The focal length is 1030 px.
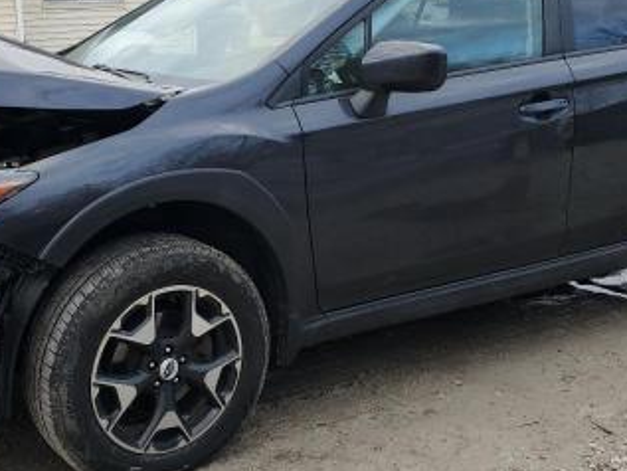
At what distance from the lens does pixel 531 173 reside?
4149mm

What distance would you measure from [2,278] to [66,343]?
274mm

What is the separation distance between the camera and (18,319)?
9.98 feet

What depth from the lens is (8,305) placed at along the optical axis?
3.05 meters

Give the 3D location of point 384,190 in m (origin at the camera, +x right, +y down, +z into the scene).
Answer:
(0.25, -0.16, 3.73)

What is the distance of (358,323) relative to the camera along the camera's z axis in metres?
3.80

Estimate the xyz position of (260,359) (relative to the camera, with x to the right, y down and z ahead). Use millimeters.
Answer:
(-181, 417, 3486)

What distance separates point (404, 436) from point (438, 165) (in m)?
1.00

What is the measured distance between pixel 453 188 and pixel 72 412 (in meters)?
1.67

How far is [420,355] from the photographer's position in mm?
4632

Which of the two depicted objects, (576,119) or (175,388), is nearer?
(175,388)

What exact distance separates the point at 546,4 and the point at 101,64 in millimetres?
1867

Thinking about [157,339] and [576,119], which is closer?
[157,339]

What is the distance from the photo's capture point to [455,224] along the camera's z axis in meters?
3.96

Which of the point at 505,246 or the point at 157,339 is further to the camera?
the point at 505,246

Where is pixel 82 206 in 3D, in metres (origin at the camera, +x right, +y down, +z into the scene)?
(-0.70, -0.09, 3.08)

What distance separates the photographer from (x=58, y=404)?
10.1ft

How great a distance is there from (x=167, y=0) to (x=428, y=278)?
1.81 metres

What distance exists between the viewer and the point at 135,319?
10.5 ft

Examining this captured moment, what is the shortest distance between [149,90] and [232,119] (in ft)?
0.95

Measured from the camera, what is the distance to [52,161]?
10.2 feet
